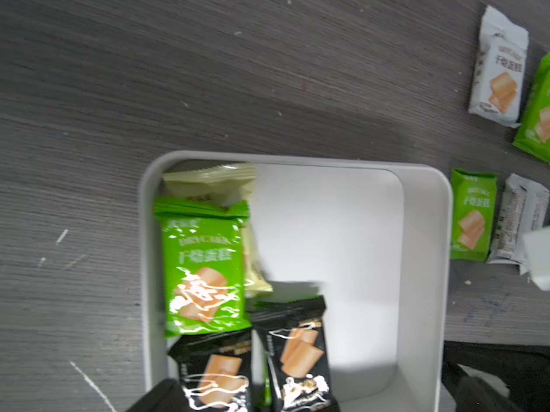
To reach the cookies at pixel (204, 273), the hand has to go left.
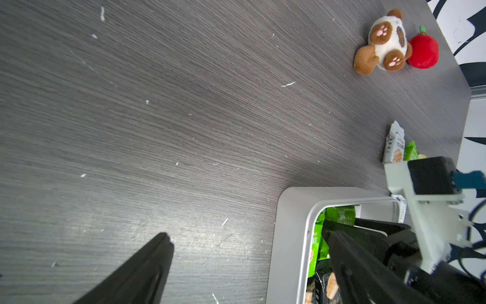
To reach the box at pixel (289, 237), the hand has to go right.
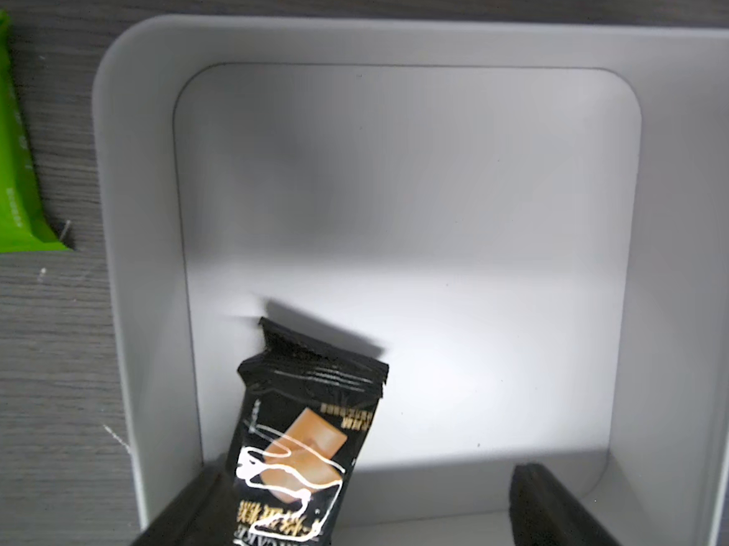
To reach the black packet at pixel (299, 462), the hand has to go left.
